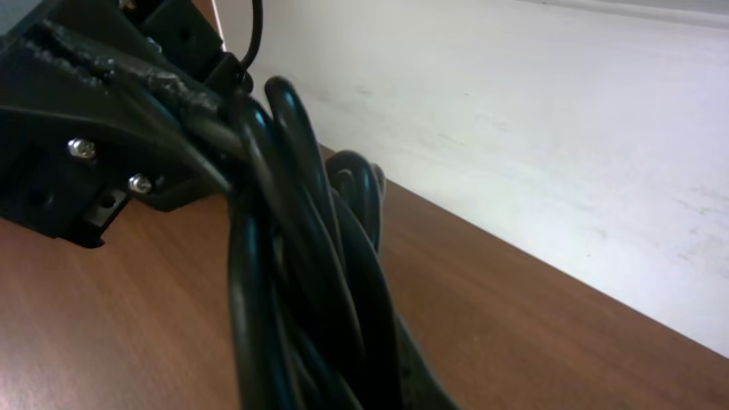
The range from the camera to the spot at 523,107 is 50.4 centimetres.
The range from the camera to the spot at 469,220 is 67.1 centimetres.
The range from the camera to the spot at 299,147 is 7.6 centimetres.
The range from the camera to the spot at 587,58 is 42.4 centimetres.
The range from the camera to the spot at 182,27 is 16.1 centimetres.
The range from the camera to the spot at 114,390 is 44.6 centimetres.
